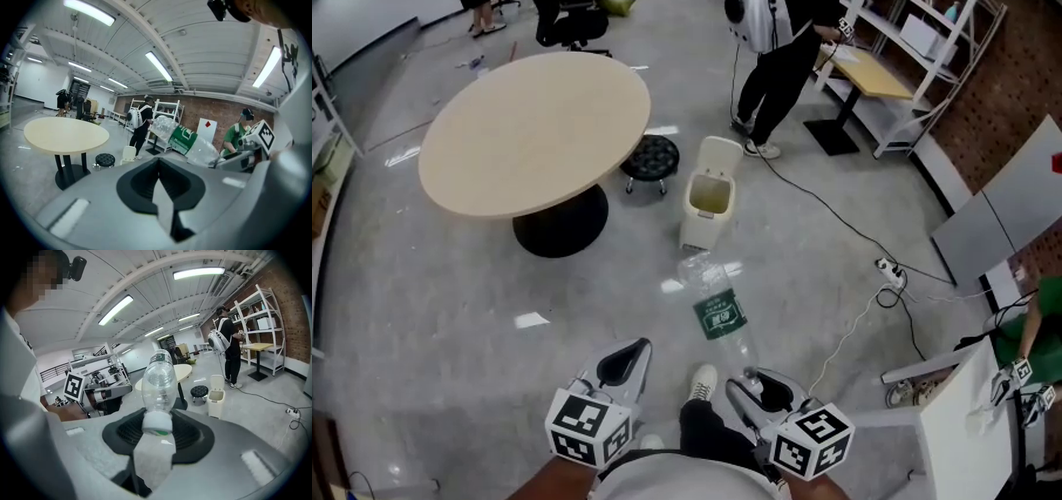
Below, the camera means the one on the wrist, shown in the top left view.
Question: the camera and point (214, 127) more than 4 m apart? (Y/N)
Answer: N.

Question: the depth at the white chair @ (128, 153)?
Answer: Measured from the camera, the white chair @ (128, 153) is 0.93 m away.

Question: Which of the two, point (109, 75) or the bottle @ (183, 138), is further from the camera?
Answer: Seen from the camera, of point (109, 75) and the bottle @ (183, 138) the further one is point (109, 75).

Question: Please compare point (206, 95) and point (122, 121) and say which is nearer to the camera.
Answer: Of point (206, 95) and point (122, 121), the shallower in depth is point (206, 95).

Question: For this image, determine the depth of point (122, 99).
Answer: The range from the camera to point (122, 99) is 5.39 m.

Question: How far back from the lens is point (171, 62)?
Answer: The camera sees point (171, 62) at a depth of 1.55 m.

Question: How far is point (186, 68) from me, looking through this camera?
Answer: The camera is separated from point (186, 68) by 1.80 m.

